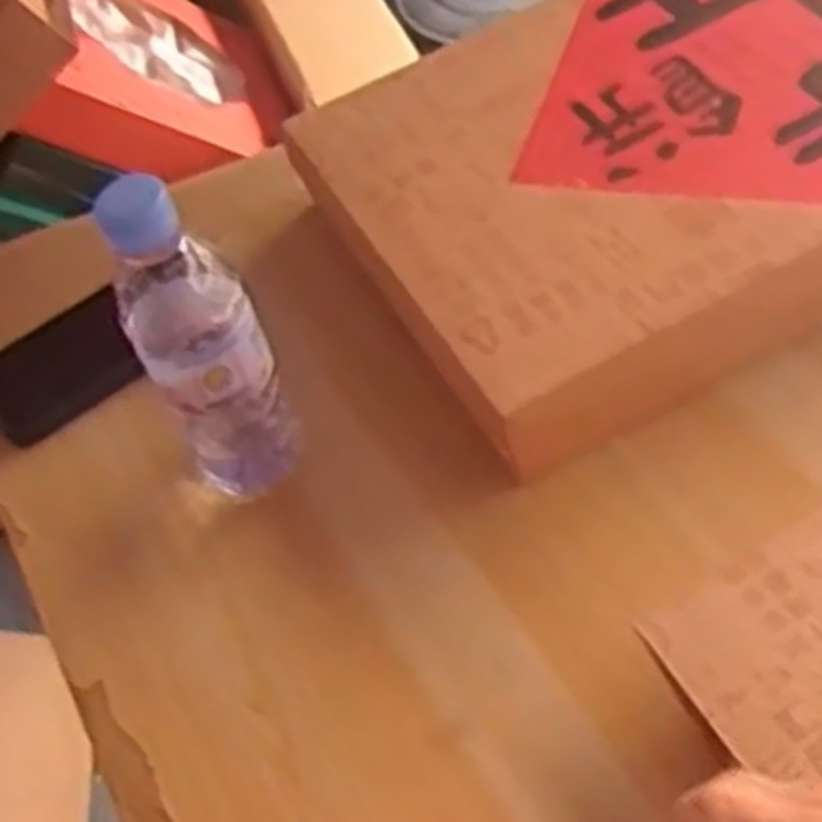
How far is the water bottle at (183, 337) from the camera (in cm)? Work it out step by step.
Endpoints: (117, 177), (273, 486)
True span ≈ 16.6 cm
Span in the image = sqrt((273 - 117)^2 + (486 - 177)^2) = 346 px
Focal length ≈ 1210 px
Depth = focal length * true span / span in the image = 1210 * 16.6 / 346 = 58.1 cm
